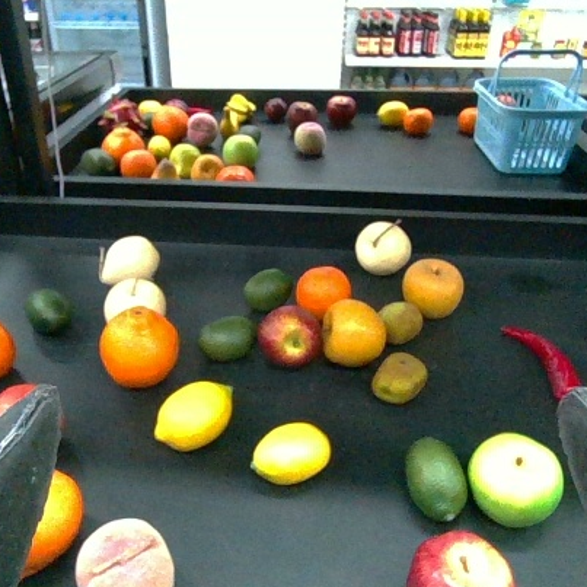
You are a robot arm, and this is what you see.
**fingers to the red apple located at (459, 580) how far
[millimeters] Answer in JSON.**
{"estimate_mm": 420}

